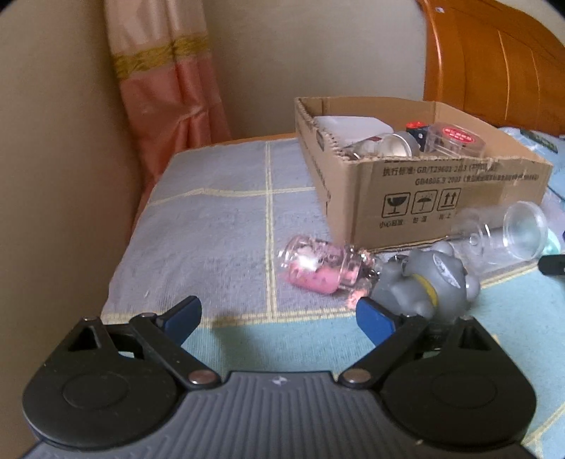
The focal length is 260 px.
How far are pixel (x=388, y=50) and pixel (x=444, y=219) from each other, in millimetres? 856 mm
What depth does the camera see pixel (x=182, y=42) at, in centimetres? 40.3 cm
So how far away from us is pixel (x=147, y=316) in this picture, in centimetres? 9.4 cm
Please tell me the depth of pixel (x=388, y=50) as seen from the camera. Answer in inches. 27.2 in
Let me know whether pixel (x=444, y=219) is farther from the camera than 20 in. no
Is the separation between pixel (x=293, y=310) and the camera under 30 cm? yes
